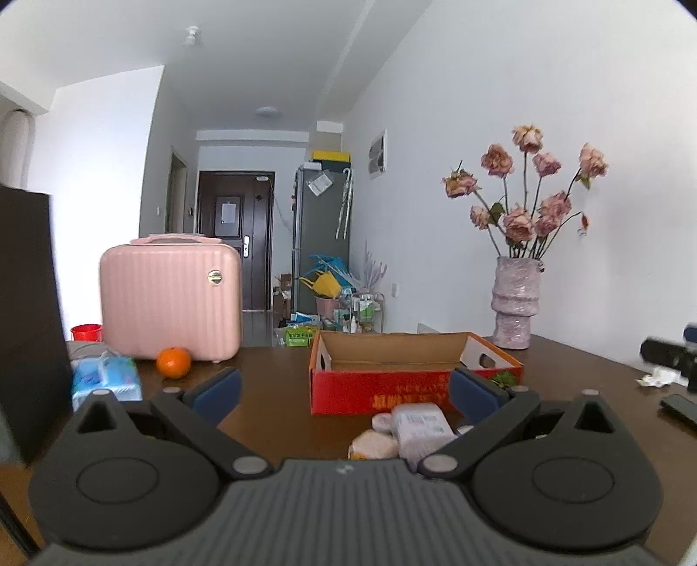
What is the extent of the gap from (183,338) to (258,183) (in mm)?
4583

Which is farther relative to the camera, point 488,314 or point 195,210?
point 195,210

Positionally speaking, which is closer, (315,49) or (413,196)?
(413,196)

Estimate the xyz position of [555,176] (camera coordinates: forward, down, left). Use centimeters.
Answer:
(82.7, -35.9, -65.8)

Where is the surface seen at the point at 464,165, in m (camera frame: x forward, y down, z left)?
(1.353, -0.572, -0.539)

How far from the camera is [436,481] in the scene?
0.06 metres

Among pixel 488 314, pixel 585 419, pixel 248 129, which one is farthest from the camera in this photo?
pixel 248 129

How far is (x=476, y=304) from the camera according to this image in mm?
1310

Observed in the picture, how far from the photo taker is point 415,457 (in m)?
0.31

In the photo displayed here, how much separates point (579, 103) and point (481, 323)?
0.94 meters

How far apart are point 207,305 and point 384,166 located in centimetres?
206.2

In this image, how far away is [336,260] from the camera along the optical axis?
2957mm

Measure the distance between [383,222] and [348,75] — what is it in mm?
1518

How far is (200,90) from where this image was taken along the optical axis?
278.8cm

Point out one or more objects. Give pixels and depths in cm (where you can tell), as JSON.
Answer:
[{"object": "blue tissue pack", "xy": [107, 378], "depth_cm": 34.1}, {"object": "shallow red-and-orange cardboard box", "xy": [414, 375], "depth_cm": 43.9}, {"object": "crumpled tissue", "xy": [653, 378]}, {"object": "pink suitcase", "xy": [169, 300], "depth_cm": 55.7}, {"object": "brown table", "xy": [270, 409], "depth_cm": 45.0}]

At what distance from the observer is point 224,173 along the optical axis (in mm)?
4526

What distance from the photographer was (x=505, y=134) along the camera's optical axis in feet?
3.42

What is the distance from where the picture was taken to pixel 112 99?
2057 mm
